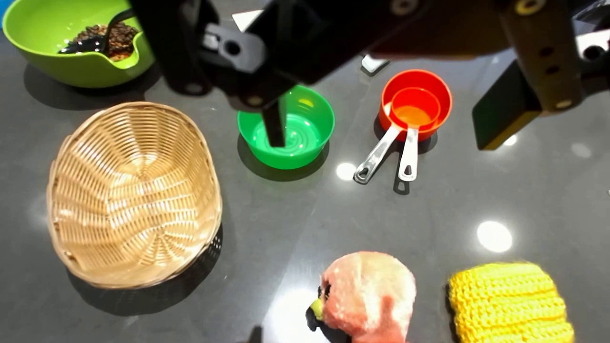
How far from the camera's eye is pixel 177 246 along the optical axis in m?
0.392

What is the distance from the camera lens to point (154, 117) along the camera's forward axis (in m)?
0.428

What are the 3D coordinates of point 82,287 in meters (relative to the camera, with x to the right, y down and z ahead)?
(-0.252, 0.128, 0.392)

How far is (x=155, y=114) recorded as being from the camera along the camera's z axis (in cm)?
42.7

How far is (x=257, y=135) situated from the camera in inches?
18.87

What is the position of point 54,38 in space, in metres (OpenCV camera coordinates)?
(-0.389, -0.207, 0.538)

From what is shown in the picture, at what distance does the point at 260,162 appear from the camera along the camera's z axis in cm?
49.1

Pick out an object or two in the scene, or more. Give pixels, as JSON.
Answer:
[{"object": "wider red cup", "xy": [416, 80]}, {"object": "smooth gray counter", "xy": [257, 215]}, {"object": "round glossy green bowl", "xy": [290, 158]}]

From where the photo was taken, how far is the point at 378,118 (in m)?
0.551

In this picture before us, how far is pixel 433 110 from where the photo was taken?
1.677 feet

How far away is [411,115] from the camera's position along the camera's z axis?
522 mm
